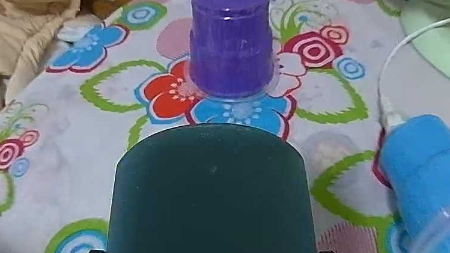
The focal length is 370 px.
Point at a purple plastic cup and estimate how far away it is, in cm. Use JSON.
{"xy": [232, 59], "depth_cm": 24.7}
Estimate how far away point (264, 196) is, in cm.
9.6
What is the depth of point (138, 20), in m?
0.35
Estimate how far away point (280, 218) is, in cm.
9.5
